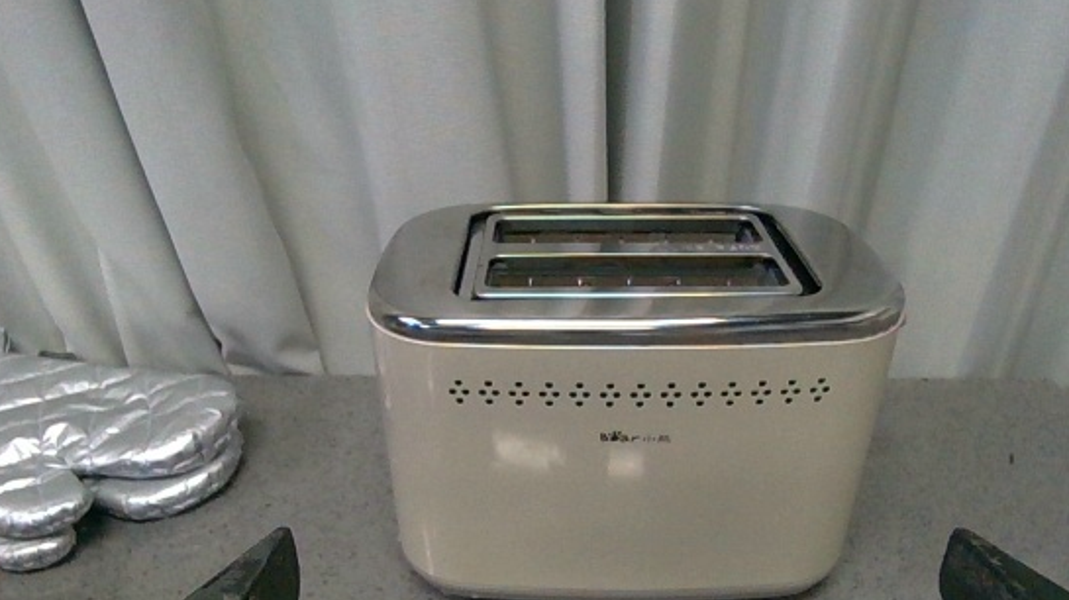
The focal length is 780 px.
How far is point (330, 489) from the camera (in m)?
0.517
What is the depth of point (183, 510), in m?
0.498
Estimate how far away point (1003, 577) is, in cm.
8.8
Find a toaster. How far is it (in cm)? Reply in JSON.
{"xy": [632, 393], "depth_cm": 34.3}
